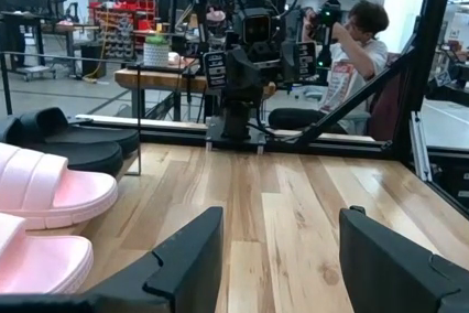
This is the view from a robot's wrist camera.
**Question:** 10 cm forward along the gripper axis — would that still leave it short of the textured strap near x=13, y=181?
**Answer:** yes

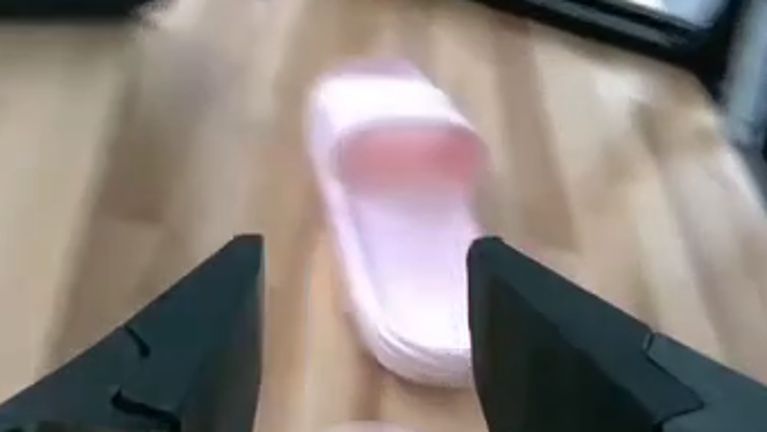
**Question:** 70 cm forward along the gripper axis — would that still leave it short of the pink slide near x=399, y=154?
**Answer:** no

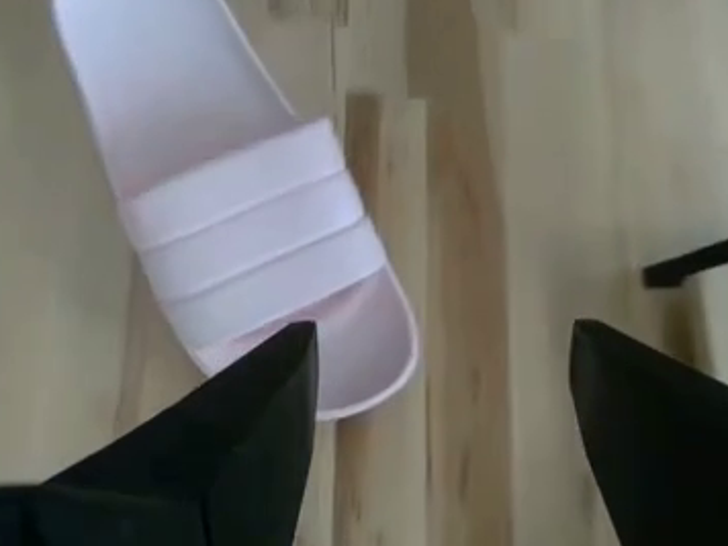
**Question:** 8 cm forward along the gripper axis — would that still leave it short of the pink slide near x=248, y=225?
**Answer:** yes

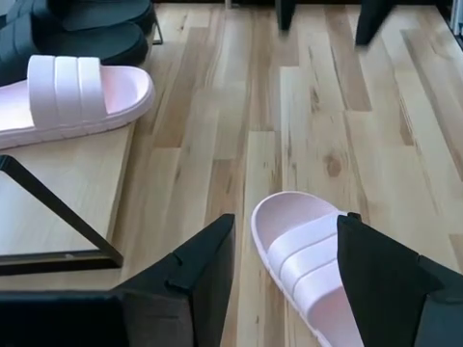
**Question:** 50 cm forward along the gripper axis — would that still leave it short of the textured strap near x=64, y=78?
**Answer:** no

